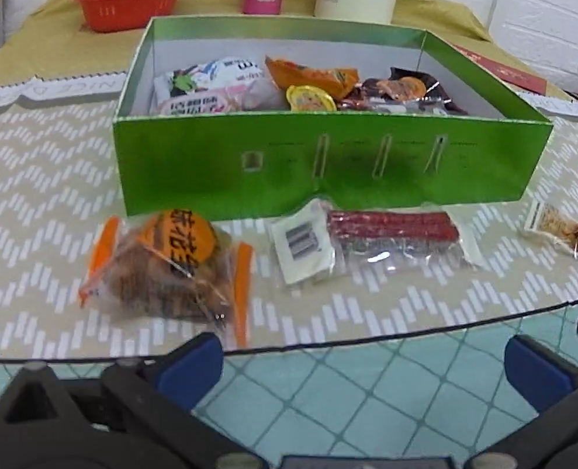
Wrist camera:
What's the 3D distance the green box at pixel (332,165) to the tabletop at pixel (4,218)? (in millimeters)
It's about 215 millimeters.
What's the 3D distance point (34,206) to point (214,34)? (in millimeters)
It's about 224 millimeters.
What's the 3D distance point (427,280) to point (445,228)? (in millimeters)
It's about 34 millimeters.
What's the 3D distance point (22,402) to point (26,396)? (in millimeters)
It's about 2 millimeters.
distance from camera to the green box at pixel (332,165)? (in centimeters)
24.2 centimeters.
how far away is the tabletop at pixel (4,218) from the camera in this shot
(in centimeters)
Maybe 24.1 centimeters.
